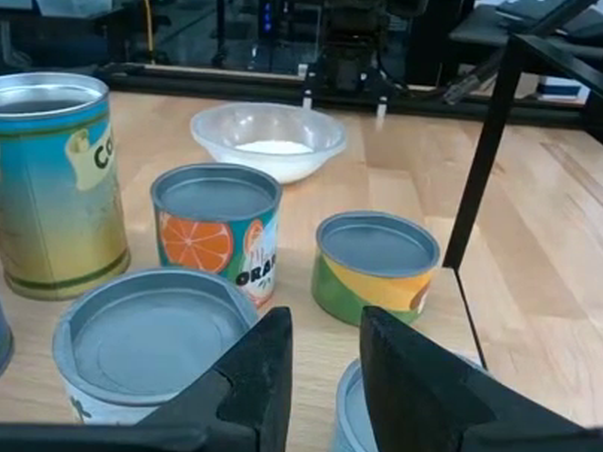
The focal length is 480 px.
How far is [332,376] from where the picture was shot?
23.0 centimetres

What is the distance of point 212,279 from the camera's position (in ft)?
0.615

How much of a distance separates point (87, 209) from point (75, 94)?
0.061m

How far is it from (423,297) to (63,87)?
0.222m

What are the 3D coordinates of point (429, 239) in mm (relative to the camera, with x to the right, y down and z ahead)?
(70, 8, 269)

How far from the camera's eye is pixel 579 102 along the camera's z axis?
2.591ft

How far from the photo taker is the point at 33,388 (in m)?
0.208

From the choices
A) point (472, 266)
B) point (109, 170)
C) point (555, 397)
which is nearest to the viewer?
point (109, 170)

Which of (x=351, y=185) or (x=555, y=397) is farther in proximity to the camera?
(x=351, y=185)

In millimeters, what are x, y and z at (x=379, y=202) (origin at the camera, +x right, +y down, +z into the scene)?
(76, -23, 477)

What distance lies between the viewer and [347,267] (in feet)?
0.814

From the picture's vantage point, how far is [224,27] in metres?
3.227

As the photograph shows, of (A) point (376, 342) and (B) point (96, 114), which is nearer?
(A) point (376, 342)

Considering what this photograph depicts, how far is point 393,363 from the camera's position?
8.2cm

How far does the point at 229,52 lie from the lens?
3.170 m

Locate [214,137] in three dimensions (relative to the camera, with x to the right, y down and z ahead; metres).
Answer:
(-0.094, -0.094, 0.516)

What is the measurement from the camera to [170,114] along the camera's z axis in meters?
0.674

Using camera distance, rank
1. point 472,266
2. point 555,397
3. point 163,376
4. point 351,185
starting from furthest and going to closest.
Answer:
point 351,185, point 472,266, point 555,397, point 163,376

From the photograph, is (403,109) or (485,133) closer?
(485,133)

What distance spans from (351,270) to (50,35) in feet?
7.081

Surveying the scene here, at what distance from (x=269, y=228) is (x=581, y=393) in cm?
21.0

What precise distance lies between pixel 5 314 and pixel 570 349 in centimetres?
34.1
